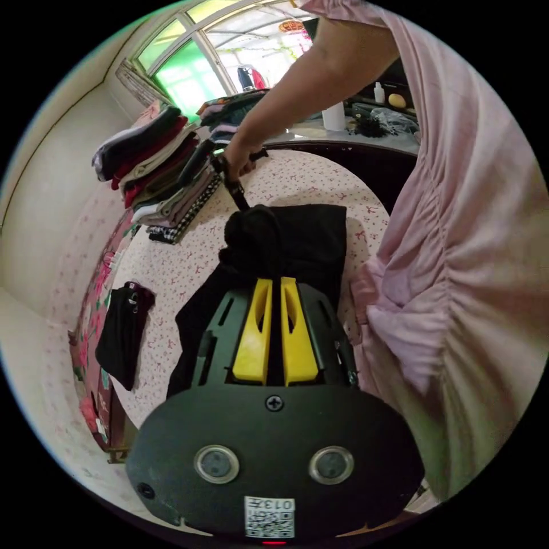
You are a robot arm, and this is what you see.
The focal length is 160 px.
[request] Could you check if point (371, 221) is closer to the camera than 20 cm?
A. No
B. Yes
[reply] A.
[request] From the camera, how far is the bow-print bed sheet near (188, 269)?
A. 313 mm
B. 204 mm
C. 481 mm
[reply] C.
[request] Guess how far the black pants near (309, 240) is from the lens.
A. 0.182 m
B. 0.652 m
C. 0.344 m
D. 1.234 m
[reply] C.
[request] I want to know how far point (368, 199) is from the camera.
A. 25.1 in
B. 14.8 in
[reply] B.
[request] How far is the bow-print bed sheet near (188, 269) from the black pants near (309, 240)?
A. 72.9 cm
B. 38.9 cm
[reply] B.
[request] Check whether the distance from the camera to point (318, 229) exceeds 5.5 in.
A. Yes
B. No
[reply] A.
